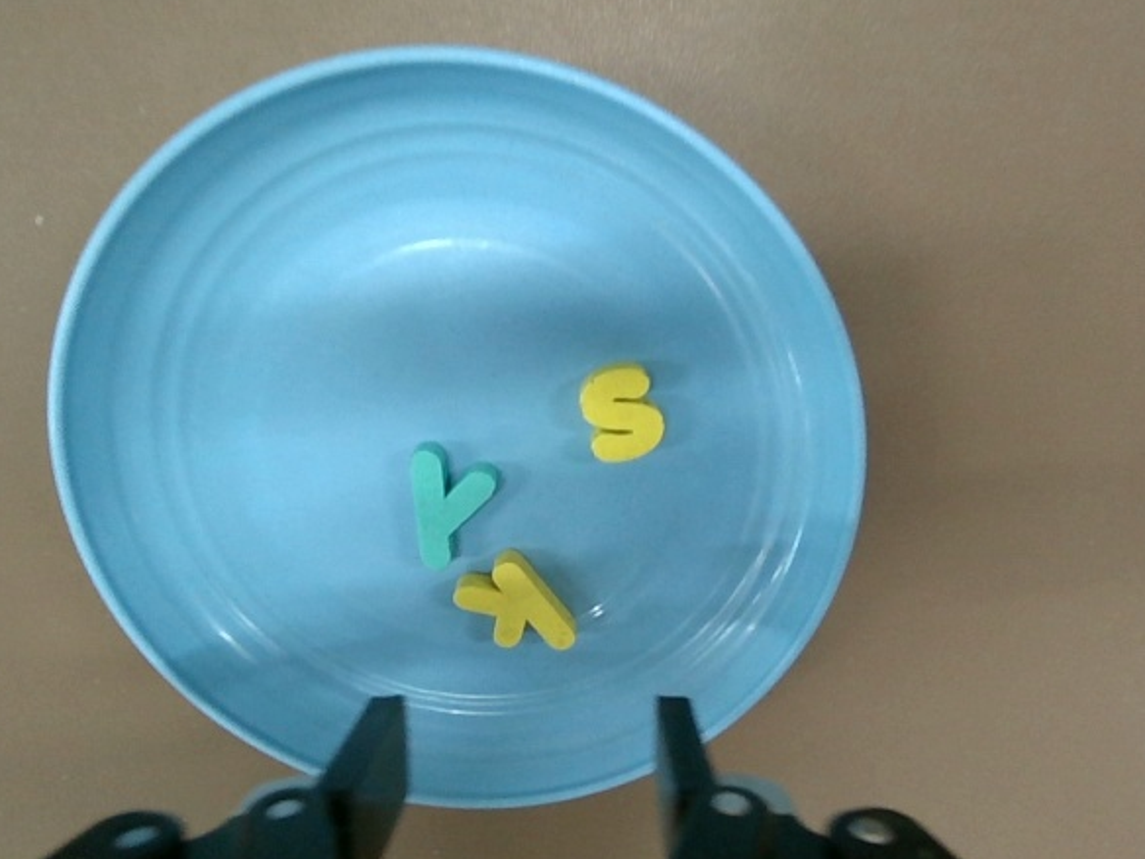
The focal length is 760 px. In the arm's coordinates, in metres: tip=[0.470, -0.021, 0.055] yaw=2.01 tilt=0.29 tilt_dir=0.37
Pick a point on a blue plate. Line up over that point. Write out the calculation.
Blue plate: pixel (385, 253)
Spot straight below the gripper: (542, 601)
Offset right in the picture: about -0.036 m
Offset up in the picture: about 0.094 m
Picture right, in the arm's axes = (cos(yaw), sin(yaw)) = (cos(2.01), sin(2.01)) = (-0.425, 0.905)
Picture up, in the arm's axes = (-sin(yaw), cos(yaw)) = (-0.905, -0.425)
Move = offset right * picture right + offset up * picture up = -0.036 * (-0.425, 0.905) + 0.094 * (-0.905, -0.425) = (-0.070, -0.073) m
Target = tip + move = (0.470, -0.021) + (-0.070, -0.073) = (0.400, -0.094) m
Length of the move = sqrt((-0.070)^2 + (-0.073)^2) = 0.101 m
Lined up to begin with (within 0.02 m)? 0.101 >= 0.02, so no
